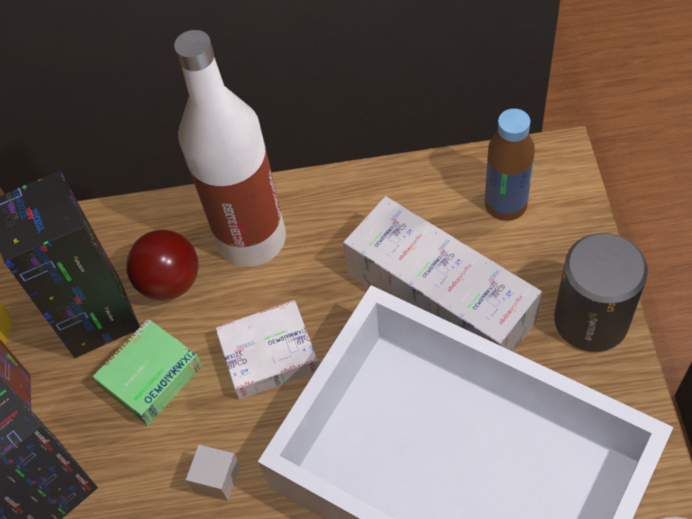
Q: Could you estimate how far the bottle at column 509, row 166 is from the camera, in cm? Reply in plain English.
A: It's 98.4 centimeters away.
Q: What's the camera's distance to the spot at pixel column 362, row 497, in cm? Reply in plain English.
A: That's 92.2 centimeters.
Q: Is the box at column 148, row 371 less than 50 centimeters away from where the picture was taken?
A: no
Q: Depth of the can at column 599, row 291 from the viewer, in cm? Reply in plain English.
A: I'd estimate 89.1 centimeters.
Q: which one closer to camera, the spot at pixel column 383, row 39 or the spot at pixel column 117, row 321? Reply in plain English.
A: It's the spot at pixel column 117, row 321.
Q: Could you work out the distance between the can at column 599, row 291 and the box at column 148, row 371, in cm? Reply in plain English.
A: They're about 43.7 centimeters apart.
